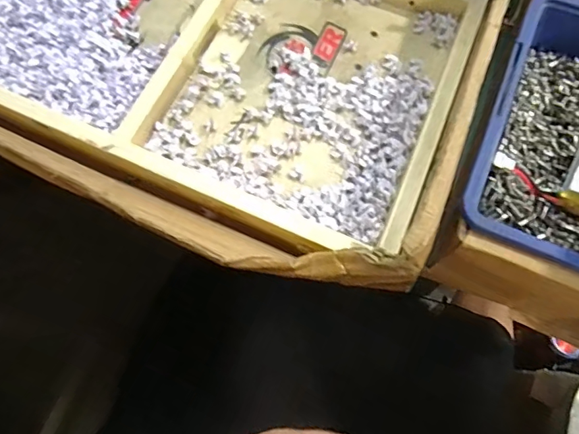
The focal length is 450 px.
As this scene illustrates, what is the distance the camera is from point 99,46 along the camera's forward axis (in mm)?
283

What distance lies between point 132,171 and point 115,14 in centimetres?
12.5

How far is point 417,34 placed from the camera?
0.296 m

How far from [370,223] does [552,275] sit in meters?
0.087

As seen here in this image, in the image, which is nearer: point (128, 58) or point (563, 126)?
point (563, 126)

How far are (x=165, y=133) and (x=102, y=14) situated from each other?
10.2 cm

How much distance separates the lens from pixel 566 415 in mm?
592

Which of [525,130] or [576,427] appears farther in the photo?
[576,427]

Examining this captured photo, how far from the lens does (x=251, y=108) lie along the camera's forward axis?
27.6 cm

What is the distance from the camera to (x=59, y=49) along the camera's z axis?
0.279 metres

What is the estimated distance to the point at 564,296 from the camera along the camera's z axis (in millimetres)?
213

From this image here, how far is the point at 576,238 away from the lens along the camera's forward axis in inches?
8.80

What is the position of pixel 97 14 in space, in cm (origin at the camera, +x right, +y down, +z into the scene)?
(-12.9, -13.7, 29.1)

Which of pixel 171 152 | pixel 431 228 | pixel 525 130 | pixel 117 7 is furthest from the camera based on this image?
pixel 117 7

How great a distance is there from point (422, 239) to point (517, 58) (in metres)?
0.107

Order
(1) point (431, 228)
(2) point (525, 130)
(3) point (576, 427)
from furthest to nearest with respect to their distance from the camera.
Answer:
(3) point (576, 427) → (2) point (525, 130) → (1) point (431, 228)

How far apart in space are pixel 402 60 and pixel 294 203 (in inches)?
4.77

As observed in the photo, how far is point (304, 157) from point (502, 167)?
106mm

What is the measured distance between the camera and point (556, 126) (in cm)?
24.5

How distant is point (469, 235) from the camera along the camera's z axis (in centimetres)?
21.0

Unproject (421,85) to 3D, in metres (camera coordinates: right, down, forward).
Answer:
(0.083, -0.083, 0.279)

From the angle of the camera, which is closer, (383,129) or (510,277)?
(510,277)

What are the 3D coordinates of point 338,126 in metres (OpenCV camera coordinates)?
(0.029, -0.056, 0.270)
